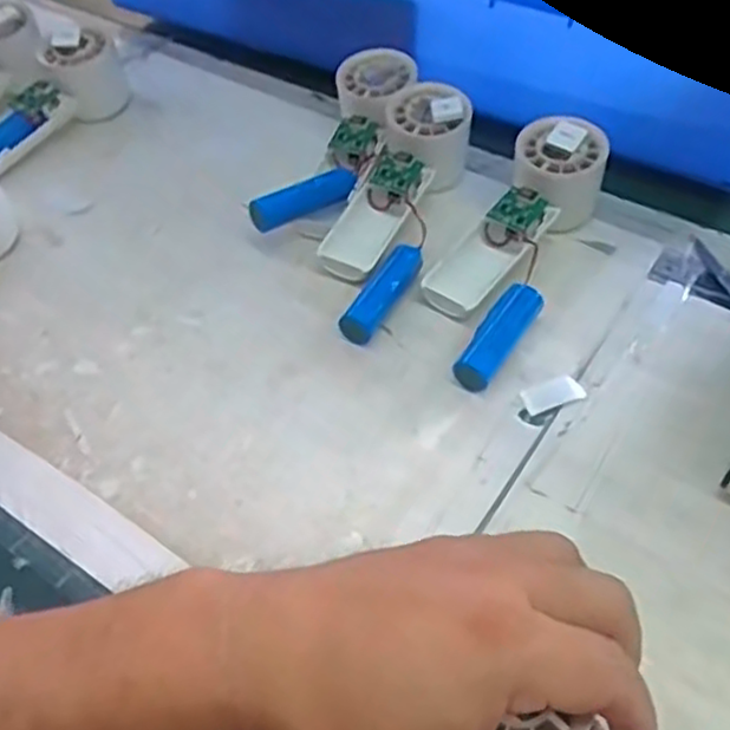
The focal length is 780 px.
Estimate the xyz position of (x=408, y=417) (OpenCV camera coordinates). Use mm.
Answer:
(23, 28, 421)

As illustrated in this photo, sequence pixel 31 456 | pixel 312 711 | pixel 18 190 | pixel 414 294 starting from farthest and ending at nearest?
pixel 18 190, pixel 414 294, pixel 31 456, pixel 312 711

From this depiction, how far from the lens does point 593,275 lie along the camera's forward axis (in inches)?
19.34

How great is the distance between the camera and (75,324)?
1.534 feet

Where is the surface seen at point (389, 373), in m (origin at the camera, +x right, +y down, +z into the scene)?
(0.014, 0.005, 0.442)

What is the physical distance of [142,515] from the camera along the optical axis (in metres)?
0.39

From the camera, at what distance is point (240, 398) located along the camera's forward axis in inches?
17.04

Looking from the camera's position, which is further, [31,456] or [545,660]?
[31,456]

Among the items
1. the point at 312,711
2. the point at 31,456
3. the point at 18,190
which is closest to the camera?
the point at 312,711

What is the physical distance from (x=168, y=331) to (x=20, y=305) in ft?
0.31

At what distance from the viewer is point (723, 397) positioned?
426 mm

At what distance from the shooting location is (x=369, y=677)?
0.771ft

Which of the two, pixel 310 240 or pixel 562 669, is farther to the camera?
pixel 310 240

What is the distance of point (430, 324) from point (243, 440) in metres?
0.13

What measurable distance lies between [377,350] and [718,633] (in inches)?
8.84

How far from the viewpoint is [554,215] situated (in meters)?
0.49

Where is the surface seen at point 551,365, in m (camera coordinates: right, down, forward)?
(0.105, 0.000, 0.442)

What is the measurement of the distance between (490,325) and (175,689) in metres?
0.27

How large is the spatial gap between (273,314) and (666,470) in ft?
0.78

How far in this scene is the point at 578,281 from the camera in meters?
0.49

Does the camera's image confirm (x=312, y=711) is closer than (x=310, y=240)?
Yes

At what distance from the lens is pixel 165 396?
17.08 inches
